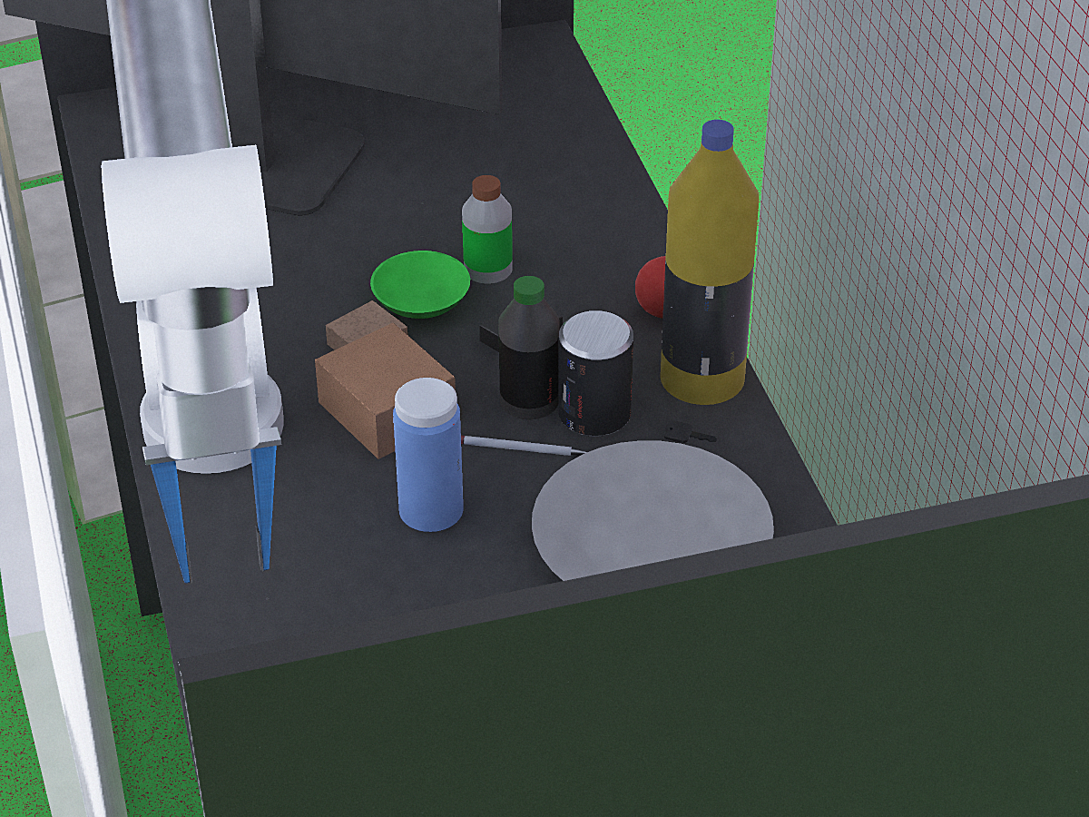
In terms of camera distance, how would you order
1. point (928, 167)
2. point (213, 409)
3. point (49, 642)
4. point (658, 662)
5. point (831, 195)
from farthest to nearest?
1. point (831, 195)
2. point (928, 167)
3. point (213, 409)
4. point (658, 662)
5. point (49, 642)

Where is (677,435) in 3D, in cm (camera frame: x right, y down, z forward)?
(13.4, 2.7, 222.3)

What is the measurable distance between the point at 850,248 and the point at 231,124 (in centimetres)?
81.0

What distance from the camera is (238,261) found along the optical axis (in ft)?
5.413

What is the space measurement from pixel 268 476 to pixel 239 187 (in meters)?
0.275

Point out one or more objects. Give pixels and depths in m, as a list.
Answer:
- bowl [420, 283]: 2.404 m
- monitor [331, 48]: 2.435 m

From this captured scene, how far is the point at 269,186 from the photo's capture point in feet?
8.295

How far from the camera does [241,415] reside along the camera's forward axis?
1753 millimetres

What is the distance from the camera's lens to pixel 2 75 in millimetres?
3201

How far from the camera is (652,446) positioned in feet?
7.162

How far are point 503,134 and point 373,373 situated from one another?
52.1 centimetres

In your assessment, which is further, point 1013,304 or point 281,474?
point 1013,304

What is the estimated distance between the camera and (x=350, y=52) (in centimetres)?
242.9

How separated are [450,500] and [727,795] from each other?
2.141 ft

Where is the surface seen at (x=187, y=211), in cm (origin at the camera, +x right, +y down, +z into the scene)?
(-26.4, -14.6, 163.2)

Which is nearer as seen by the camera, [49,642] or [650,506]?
[49,642]

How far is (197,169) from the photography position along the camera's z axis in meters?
1.647

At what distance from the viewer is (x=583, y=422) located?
221.1 centimetres
